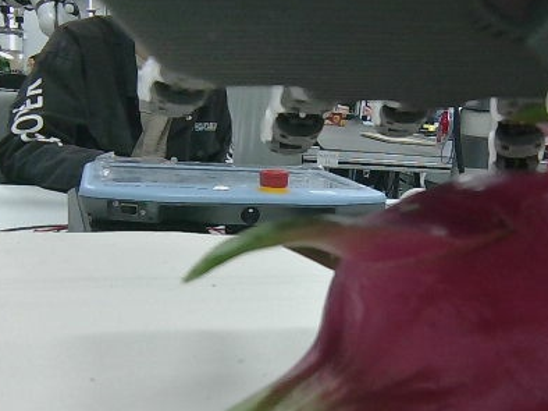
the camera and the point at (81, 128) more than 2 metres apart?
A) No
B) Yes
A)
